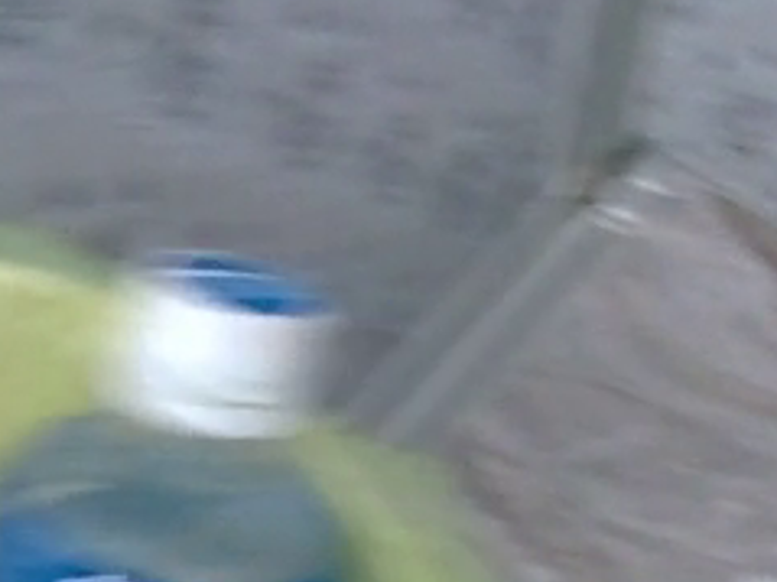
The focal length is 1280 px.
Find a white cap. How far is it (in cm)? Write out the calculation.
Location: (225, 336)
Edge pixels: (208, 435), (237, 259)
Apparent span = √((237 - 208)² + (435 - 259)²) = 178 px
Real span ≈ 3.2 cm
Distance from the camera = focal length · real span / apparent span = 1280 · 3.2 / 178 = 23.0 cm
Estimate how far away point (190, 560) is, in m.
0.21
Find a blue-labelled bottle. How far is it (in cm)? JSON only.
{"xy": [154, 547], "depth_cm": 20.8}
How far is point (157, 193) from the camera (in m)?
0.43
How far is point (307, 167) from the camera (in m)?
0.51
